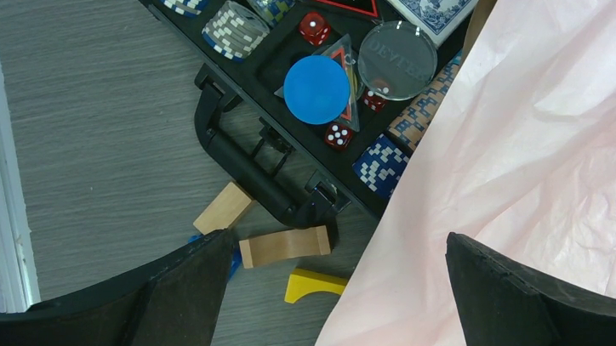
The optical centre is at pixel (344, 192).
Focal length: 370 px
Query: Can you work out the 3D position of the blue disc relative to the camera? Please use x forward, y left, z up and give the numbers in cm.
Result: (27.0, 2.1, 8.2)
